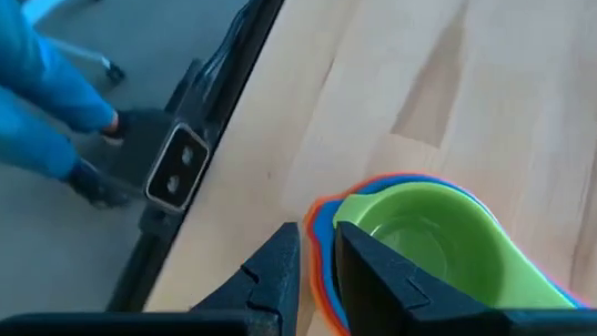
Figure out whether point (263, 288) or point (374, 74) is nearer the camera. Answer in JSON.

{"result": "point (263, 288)"}

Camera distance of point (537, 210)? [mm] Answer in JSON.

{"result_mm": 209}

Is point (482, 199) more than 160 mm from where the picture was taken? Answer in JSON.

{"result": true}

